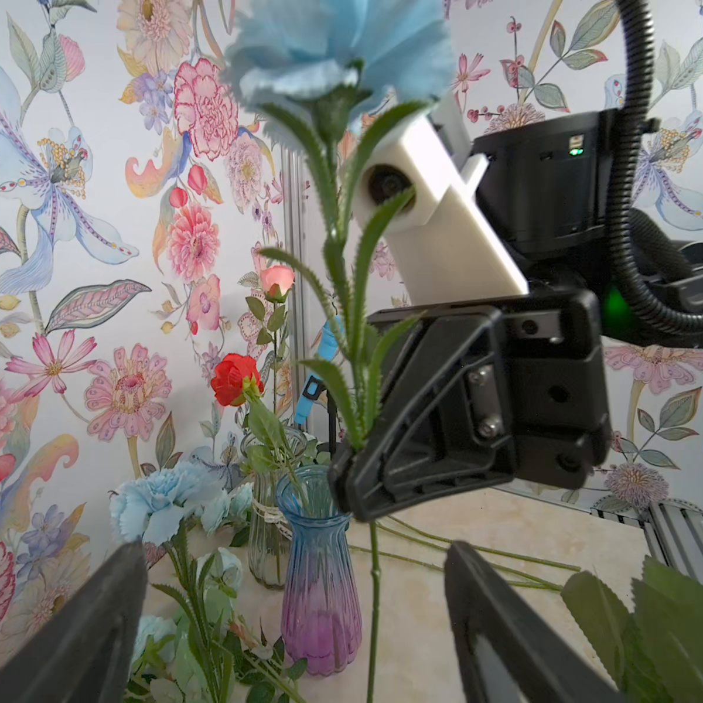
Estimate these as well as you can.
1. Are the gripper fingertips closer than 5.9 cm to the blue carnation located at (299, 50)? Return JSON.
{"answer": false}
